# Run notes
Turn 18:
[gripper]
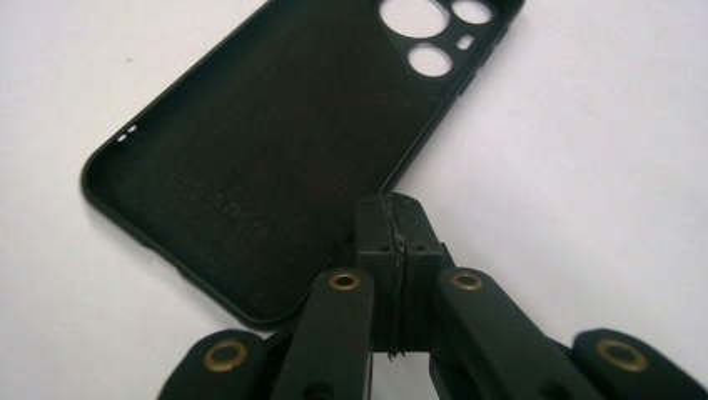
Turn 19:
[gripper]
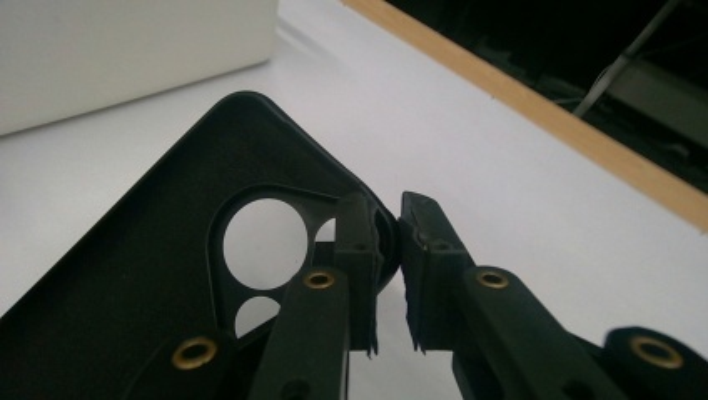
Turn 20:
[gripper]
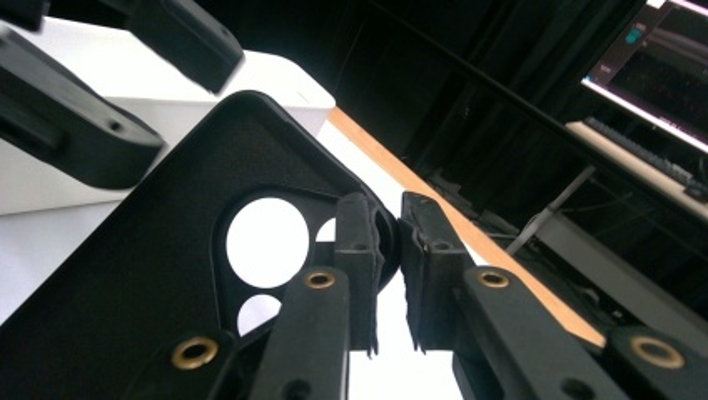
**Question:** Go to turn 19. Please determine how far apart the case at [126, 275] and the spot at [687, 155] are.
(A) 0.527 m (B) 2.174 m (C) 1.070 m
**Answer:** (B)

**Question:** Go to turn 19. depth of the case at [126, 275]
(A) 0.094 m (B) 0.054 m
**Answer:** (A)

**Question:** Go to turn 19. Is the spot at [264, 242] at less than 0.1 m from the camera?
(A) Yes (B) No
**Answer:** (B)

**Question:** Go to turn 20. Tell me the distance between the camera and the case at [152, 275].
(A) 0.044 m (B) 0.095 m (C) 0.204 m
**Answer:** (B)

